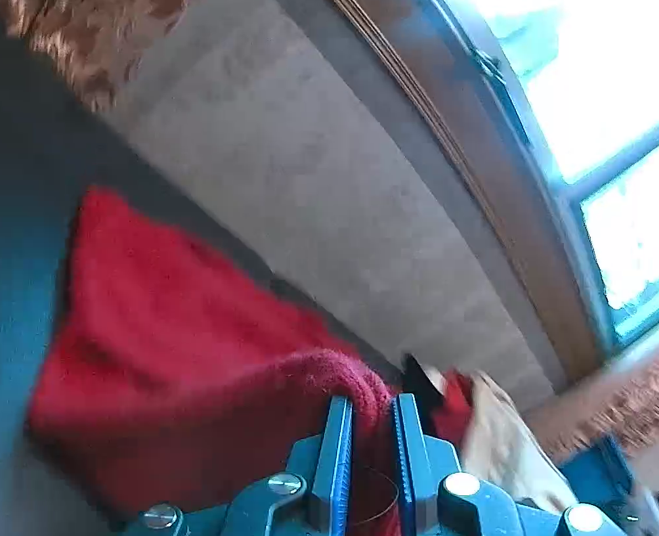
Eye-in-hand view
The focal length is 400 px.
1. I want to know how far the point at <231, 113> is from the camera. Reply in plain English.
It's about 586 millimetres away.
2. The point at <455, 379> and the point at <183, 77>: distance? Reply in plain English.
They're about 740 millimetres apart.
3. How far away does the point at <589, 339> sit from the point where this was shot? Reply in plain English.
Looks like 969 millimetres.
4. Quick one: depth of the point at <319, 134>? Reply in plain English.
That's 621 millimetres.
